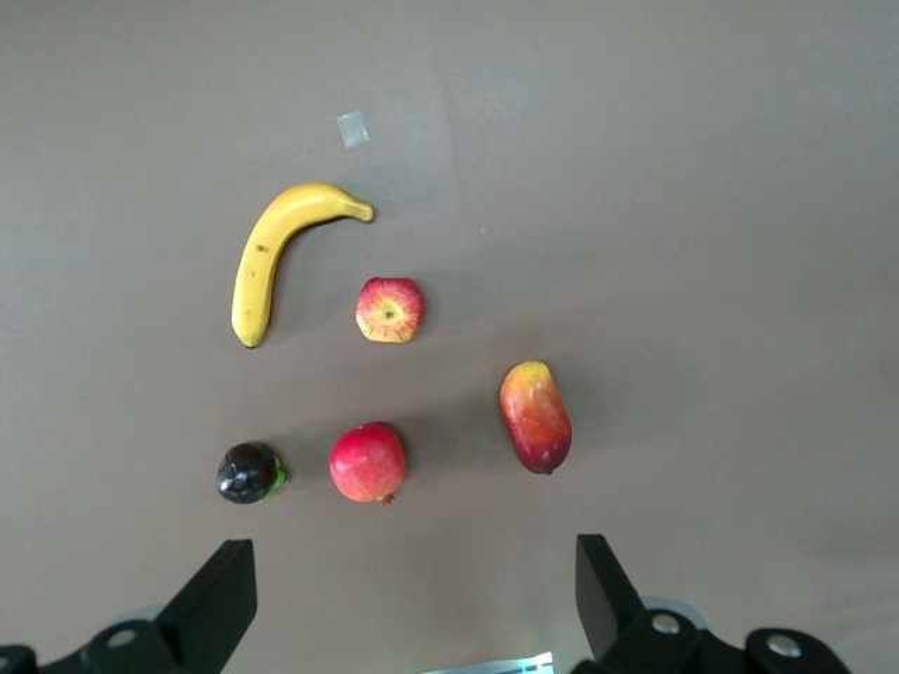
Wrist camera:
Q1. To get the banana at x=306, y=204 straight ahead of the gripper, up or down in its camera view?
A1. Up

Q2. Can you see if the banana at x=306, y=204 is left of the fingertips?
A2. Yes

Q3. I'm teleoperating. How do I nudge the gripper in its own frame to get to the apple at x=391, y=302, in metres? Roughly is fine.
A3. 0.05 meters to the left, 0.07 meters up and 0.35 meters forward

Q4. how far forward along the gripper's pointing direction is the banana at x=306, y=204 relative to the finger tips
[metres] Roughly is fine.
A4. 0.37 meters

